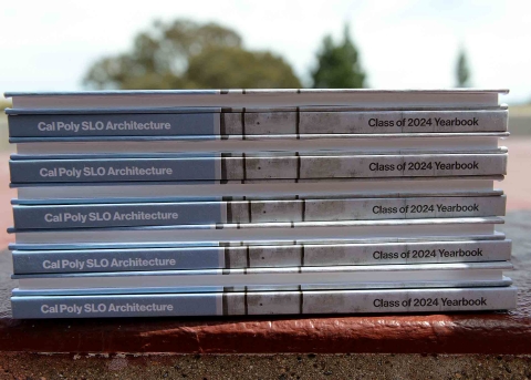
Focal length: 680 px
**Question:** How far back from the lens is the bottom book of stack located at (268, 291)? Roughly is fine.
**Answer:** Somewhere near 39 centimeters.

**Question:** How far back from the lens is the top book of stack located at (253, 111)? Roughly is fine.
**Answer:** Somewhere near 38 centimeters.

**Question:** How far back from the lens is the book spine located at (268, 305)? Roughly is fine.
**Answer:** Somewhere near 39 centimeters.

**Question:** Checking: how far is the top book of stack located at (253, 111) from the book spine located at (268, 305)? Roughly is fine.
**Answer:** About 11 centimeters apart.

